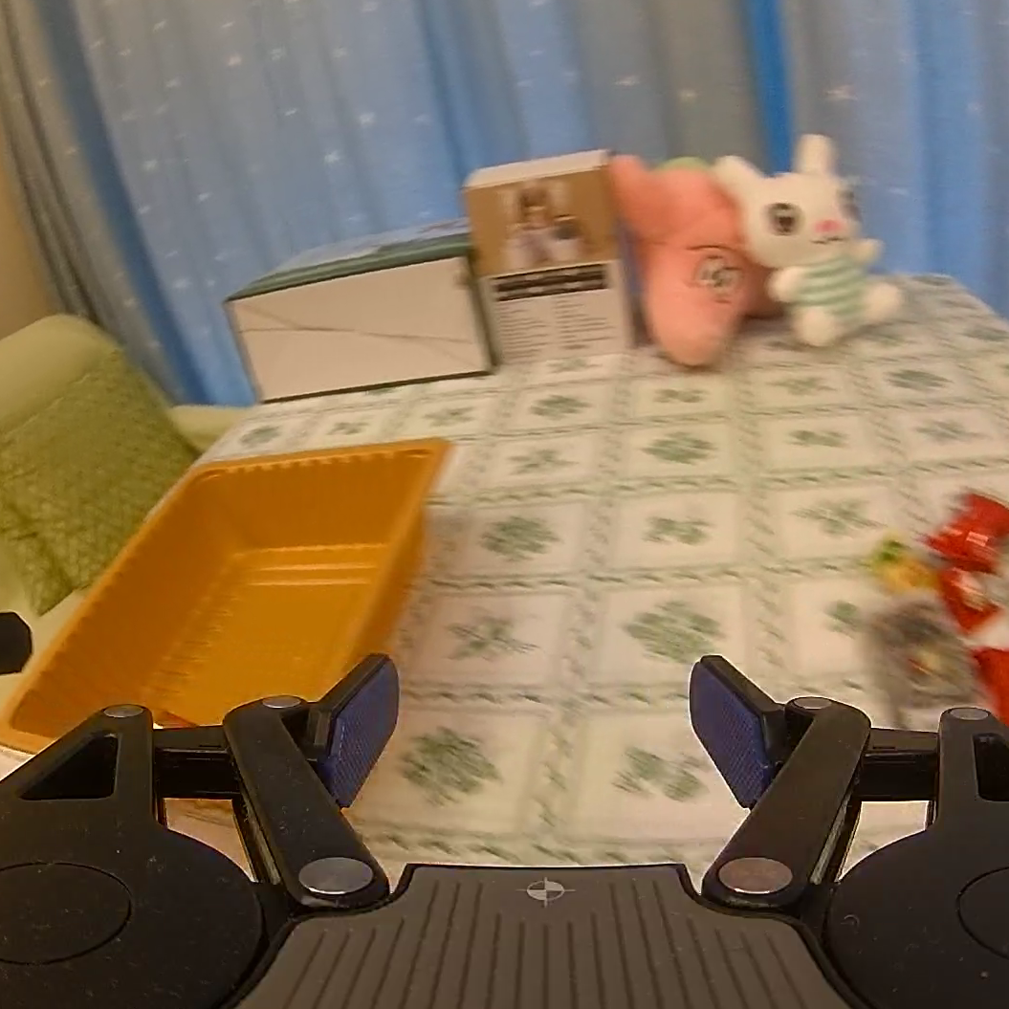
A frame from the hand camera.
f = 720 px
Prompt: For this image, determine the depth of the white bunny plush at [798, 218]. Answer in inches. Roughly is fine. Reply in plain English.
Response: The camera is separated from the white bunny plush at [798, 218] by 22 in.

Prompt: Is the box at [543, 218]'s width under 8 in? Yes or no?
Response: Yes.

